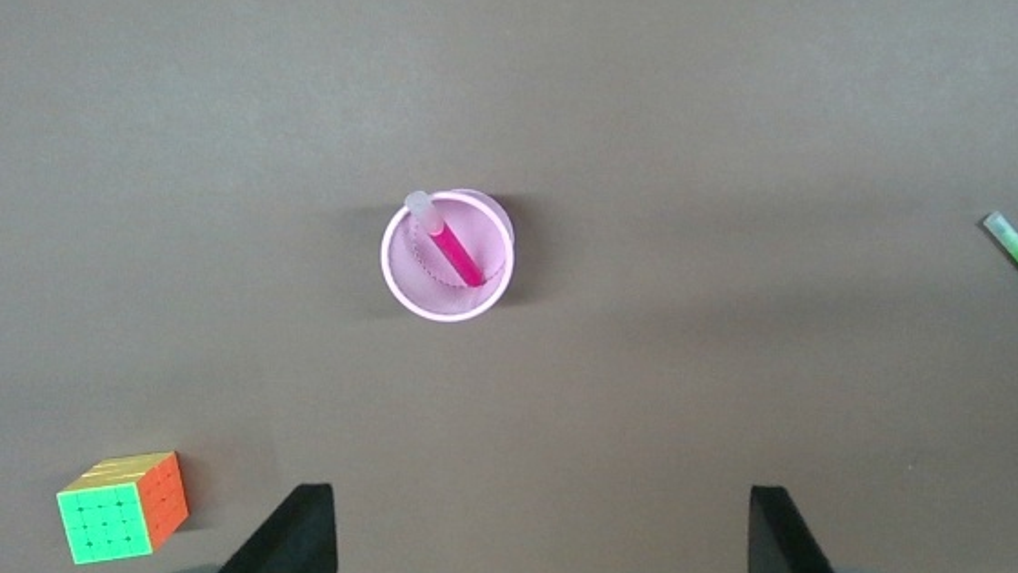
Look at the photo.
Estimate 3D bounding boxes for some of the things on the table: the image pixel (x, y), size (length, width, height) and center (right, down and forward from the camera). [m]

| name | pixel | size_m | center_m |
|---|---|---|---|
| rubik's cube | [128, 506] | [0.067, 0.066, 0.057] | [-0.304, 0.172, 0.609] |

